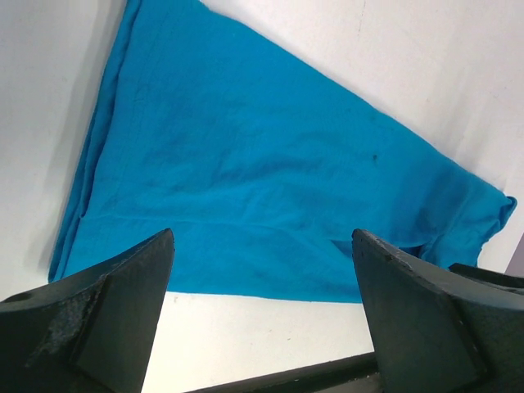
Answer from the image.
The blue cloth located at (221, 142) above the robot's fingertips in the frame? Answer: Yes
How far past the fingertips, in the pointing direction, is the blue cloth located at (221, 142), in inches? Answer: 3.6
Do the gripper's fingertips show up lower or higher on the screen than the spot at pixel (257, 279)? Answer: Higher
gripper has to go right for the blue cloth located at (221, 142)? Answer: No
